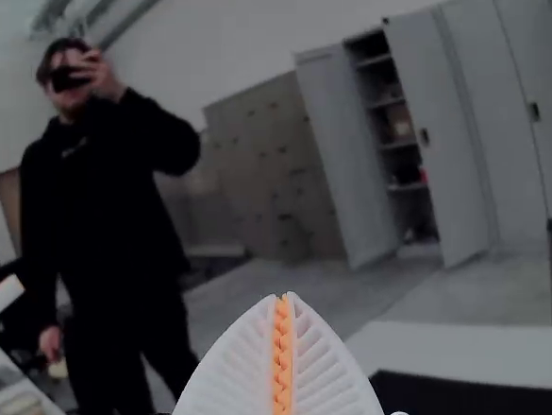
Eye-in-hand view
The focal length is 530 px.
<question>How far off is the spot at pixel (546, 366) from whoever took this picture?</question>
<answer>0.88 meters.</answer>
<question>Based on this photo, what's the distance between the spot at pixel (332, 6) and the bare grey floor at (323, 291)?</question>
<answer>2.45 meters.</answer>
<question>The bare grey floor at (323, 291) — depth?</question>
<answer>4.15 meters.</answer>
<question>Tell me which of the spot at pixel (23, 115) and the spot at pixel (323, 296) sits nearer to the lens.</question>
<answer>The spot at pixel (323, 296).</answer>
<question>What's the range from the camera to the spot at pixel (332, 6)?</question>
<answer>4.26 meters.</answer>
